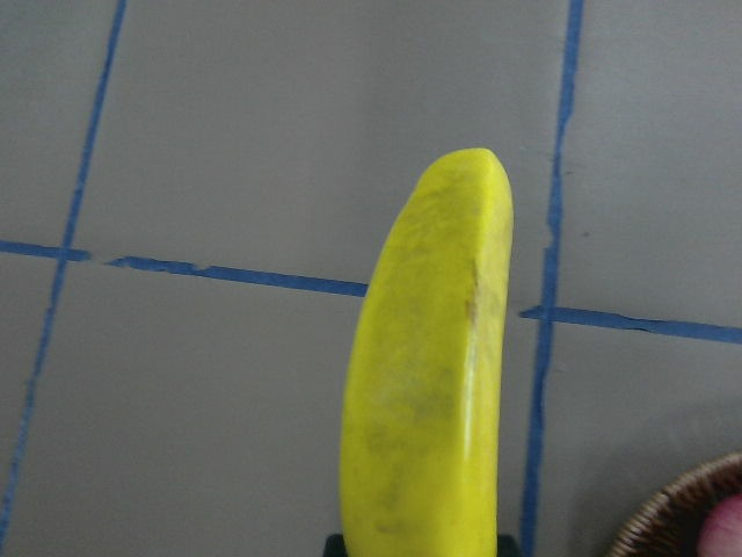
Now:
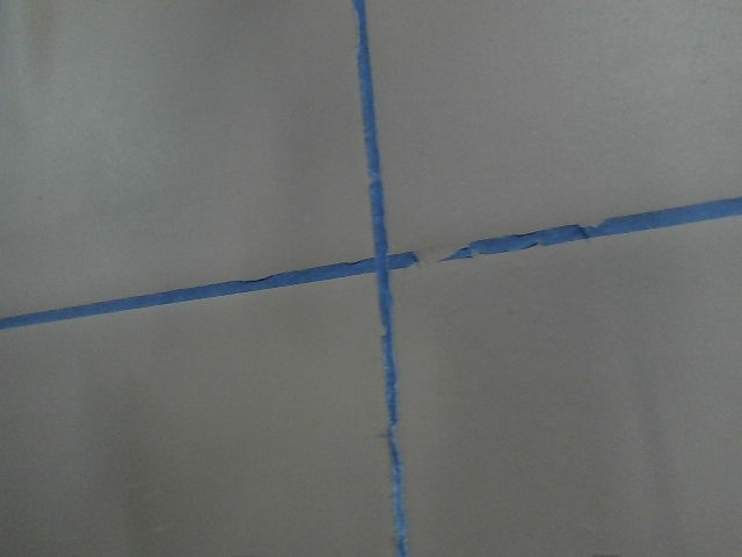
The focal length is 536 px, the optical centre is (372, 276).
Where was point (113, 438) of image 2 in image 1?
out of view
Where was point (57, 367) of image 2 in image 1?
out of view
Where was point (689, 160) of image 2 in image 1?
[319, 250]
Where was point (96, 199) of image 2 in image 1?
out of view
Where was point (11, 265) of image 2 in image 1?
out of view
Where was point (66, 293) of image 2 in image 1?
out of view
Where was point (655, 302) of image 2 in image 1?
[268, 345]
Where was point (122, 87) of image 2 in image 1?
out of view
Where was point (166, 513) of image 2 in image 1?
out of view
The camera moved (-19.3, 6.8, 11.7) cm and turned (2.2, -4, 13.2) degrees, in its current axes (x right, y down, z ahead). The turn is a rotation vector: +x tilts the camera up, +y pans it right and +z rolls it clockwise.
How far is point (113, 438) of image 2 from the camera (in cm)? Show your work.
Same point in image 1: out of view, so can't triangulate
Depth by eye ≈ 41.6 cm
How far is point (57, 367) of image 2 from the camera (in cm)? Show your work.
Same point in image 1: out of view, so can't triangulate
Depth by eye ≈ 44.8 cm
